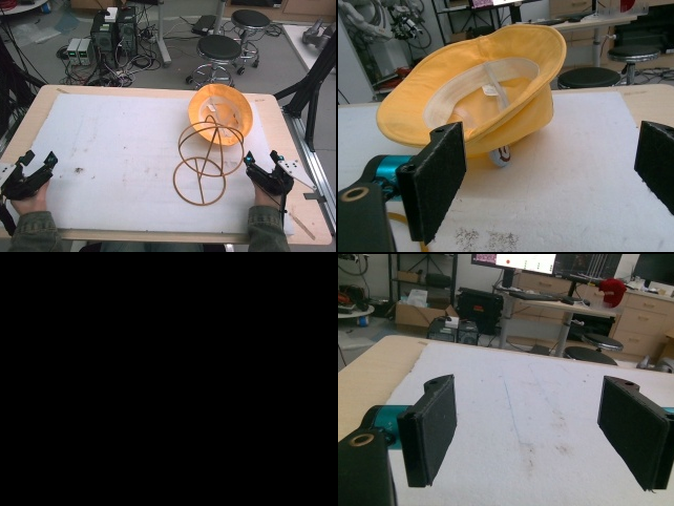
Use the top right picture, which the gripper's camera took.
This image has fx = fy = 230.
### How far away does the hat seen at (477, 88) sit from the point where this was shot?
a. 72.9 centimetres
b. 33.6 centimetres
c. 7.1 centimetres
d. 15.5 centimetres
b

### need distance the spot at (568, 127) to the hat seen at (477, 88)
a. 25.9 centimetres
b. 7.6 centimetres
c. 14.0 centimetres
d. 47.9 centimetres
c

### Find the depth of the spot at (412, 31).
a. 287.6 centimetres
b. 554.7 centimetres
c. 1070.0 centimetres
a

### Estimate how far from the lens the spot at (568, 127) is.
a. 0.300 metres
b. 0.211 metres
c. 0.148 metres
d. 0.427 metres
a

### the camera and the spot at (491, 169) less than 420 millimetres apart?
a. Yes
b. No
a

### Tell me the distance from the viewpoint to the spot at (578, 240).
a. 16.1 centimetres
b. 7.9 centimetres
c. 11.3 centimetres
a

